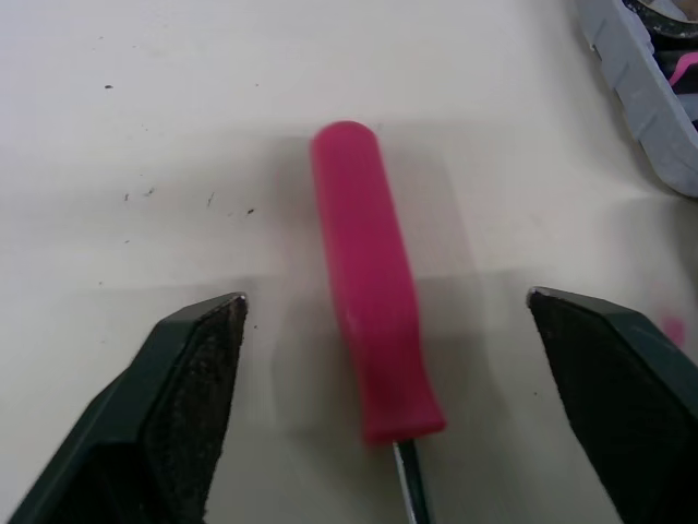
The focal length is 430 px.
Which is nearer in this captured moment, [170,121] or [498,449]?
[498,449]

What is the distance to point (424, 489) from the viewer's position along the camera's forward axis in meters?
0.09

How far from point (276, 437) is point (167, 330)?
0.04 metres

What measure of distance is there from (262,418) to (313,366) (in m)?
0.02

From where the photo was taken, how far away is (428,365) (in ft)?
0.34

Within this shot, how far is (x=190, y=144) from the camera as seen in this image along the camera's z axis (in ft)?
0.41

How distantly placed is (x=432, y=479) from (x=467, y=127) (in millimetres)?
103

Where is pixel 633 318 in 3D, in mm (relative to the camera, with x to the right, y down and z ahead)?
(48, 9, 73)

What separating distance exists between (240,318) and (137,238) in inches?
1.63

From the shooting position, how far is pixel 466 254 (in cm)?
11.8

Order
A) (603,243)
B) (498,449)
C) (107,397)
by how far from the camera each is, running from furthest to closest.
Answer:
(603,243) → (498,449) → (107,397)

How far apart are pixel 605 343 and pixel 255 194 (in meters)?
0.09

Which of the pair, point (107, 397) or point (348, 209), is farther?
point (348, 209)

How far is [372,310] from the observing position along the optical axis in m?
0.10

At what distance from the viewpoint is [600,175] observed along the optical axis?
135mm

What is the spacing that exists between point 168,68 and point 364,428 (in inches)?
4.96

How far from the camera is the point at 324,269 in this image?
0.11 m

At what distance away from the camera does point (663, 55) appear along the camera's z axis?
0.14 m

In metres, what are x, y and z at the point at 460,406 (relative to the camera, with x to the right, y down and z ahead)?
(0.025, 0.033, 0.099)

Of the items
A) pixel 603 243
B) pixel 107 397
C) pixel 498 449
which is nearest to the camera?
pixel 107 397

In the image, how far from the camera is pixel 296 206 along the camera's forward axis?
12.0cm

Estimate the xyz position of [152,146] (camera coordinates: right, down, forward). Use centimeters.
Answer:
(-5.9, -3.4, 12.5)

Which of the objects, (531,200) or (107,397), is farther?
(531,200)
